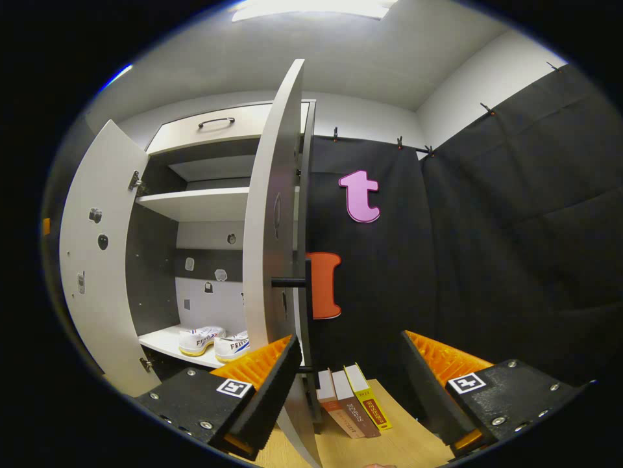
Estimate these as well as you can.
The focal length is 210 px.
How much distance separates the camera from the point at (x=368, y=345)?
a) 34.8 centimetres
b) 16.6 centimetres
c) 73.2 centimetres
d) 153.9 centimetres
c) 73.2 centimetres

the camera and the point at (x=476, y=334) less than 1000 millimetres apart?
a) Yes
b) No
a) Yes

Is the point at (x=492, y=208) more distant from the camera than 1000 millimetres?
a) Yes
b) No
b) No

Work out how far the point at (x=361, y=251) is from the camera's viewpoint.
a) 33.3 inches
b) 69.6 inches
a) 33.3 inches

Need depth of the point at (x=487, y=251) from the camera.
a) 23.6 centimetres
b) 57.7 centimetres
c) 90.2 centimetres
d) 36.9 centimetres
b) 57.7 centimetres

